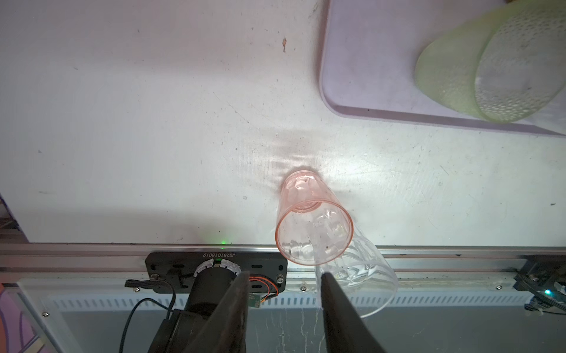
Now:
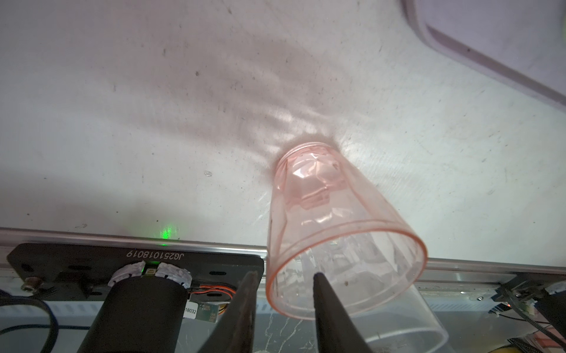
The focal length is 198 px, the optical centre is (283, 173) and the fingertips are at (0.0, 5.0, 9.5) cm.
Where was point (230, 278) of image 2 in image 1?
[265, 270]
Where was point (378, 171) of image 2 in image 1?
[347, 181]
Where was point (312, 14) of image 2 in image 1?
[284, 114]
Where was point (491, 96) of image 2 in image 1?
[399, 126]
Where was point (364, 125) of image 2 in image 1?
[326, 156]
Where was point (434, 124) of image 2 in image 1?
[370, 148]
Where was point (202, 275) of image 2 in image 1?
[247, 269]
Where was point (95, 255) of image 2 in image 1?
[186, 257]
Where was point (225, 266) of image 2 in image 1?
[261, 259]
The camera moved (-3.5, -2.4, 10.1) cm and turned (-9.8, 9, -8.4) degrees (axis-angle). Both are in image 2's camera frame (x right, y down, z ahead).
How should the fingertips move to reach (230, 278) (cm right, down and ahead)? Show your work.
Same point in image 1: (265, 270)
Lens distortion: small
Without the rotation = (265, 270) rotated by (9.8, -9, 8.4) degrees = (224, 228)
Shift in y = 228 - 278 = -50 px
Pixels from centre = 228 - 173 = 55 px
Depth = (focal length * move down - pixels from centre * move ahead) / shift = (198 * (-2.4) - 55 * 10.1) / (-50) = (-475.2 - 555.5) / (-50) = -1030.7 / (-50) = 20.6 cm
Right of the camera: about -5.6 cm
Down from the camera: about 10.2 cm
Offset = (right, down, depth) - fingertips = (-5.6, 10.2, 20.6) - (0.0, 5.0, 9.5) = (-5.6, 5.2, 11.1) cm
Would closing now pinch that exact spot? no
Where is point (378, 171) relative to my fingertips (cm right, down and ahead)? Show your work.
Same point in image 1: (347, 181)
Lens distortion: small
Without the rotation = (347, 181) rotated by (9.8, -9, 8.4) degrees = (315, 154)
Shift in x = 315 - 378 = -63 px
Pixels from centre = 315 - 283 = 32 px
Depth = (focal length * move right - pixels from centre * move ahead) / shift = (198 * (-3.5) - 32 * 10.1) / (-63) = (-693 - 323.2) / (-63) = -1016.2 / (-63) = 16.1 cm
Right of the camera = (x - centre x) * depth / focal length = (378 - 283) * 16.1 / 198 = 7.7 cm
Down from the camera = (y - centre y) * depth / focal length = (171 - 173) * 16.1 / 198 = -0.2 cm
Offset = (right, down, depth) - fingertips = (7.7, -0.2, 16.1) - (0.0, 5.0, 9.5) = (7.7, -5.2, 6.6) cm
Would closing now pinch that exact spot? no
